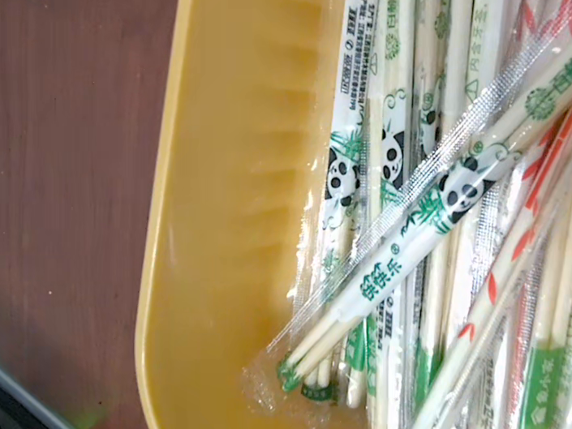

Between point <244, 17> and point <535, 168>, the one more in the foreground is point <535, 168>.
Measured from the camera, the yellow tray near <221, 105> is nineteen centimetres away.
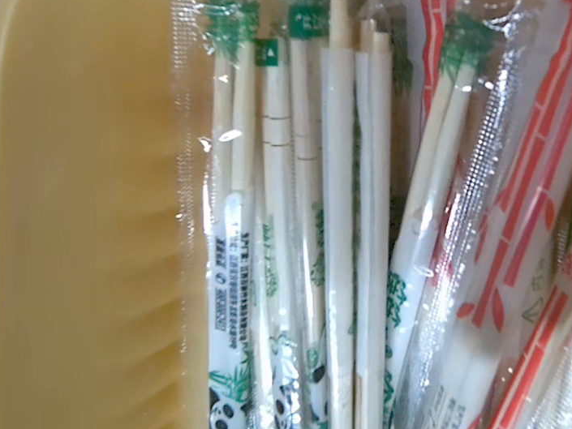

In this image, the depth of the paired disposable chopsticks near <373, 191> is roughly twelve centimetres.
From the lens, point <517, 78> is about ten centimetres away.
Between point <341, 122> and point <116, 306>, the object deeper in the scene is point <116, 306>.
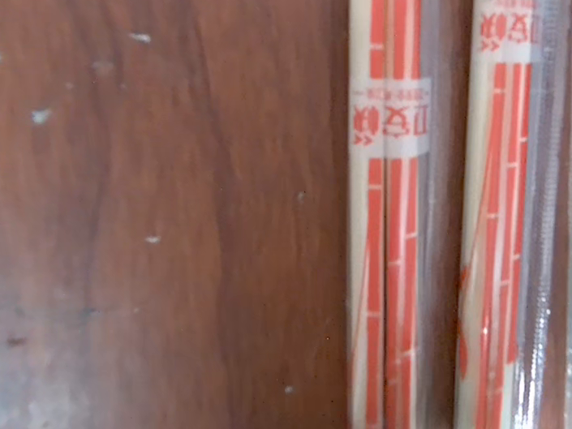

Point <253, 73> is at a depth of nine centimetres.
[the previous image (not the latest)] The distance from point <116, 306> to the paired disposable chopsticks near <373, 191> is eight centimetres.
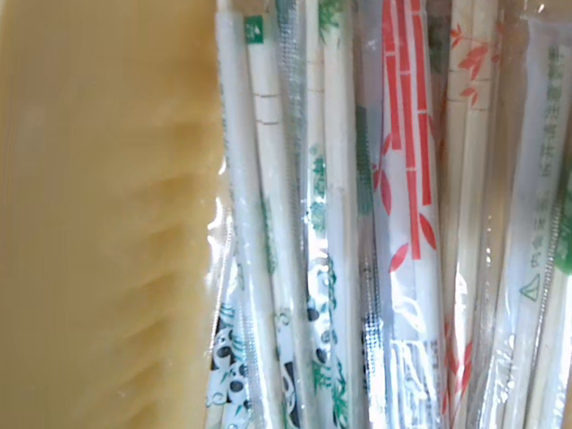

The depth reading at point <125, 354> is eighteen centimetres.
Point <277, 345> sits sixteen centimetres from the camera.
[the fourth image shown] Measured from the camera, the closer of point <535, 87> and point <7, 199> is point <535, 87>.
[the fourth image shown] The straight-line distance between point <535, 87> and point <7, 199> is eleven centimetres.
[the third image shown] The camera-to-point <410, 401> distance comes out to ten centimetres.
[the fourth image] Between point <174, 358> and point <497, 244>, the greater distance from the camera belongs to point <174, 358>.
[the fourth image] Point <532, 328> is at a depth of thirteen centimetres.
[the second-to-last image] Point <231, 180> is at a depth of nine centimetres.
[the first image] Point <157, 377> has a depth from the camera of twenty-one centimetres.
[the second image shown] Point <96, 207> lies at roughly fifteen centimetres from the camera.
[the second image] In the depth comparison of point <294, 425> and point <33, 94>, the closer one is point <33, 94>.
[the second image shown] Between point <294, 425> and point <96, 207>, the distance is seven centimetres.
